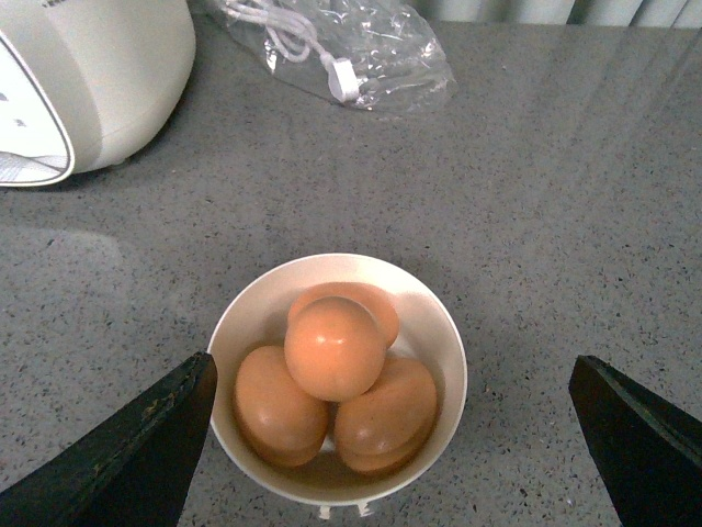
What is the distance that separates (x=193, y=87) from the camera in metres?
0.386

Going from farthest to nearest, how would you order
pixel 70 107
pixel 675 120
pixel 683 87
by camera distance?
pixel 683 87
pixel 675 120
pixel 70 107

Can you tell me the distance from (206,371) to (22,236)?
27.7 centimetres

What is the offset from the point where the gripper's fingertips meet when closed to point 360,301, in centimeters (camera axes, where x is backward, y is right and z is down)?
(-11.7, -0.4, -0.7)

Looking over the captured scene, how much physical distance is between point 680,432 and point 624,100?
1.365ft

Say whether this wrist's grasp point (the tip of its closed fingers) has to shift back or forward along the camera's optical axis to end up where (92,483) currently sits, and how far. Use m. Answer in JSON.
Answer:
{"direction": "back", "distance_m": 0.039}

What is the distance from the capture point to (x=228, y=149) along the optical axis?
0.341m

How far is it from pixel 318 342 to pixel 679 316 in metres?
0.238

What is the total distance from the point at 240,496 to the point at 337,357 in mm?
99

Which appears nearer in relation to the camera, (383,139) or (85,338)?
(85,338)

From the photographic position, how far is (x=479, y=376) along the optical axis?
9.58 inches

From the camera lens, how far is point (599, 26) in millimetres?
468

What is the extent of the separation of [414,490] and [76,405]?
0.594 ft

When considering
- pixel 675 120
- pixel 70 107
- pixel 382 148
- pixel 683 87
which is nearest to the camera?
pixel 70 107

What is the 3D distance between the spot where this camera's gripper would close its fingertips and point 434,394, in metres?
0.110

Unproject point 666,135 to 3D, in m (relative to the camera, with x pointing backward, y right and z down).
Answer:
(-0.368, 0.267, -0.114)

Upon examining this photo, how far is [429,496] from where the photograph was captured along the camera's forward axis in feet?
0.692

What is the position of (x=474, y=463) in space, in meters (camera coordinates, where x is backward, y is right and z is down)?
(-0.219, 0.062, 0.098)

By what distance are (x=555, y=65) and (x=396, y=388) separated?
0.386 meters

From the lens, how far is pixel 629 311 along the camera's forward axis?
0.884 ft

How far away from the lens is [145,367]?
0.794 ft

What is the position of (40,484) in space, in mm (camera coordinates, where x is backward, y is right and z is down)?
(-61, -44, 31)

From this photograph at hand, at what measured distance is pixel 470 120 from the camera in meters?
0.370

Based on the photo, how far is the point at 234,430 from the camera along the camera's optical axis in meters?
0.190

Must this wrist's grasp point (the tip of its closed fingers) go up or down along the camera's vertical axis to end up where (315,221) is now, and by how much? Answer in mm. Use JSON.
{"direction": "up", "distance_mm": 56}

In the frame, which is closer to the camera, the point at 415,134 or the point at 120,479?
the point at 120,479

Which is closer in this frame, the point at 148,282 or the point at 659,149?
the point at 148,282
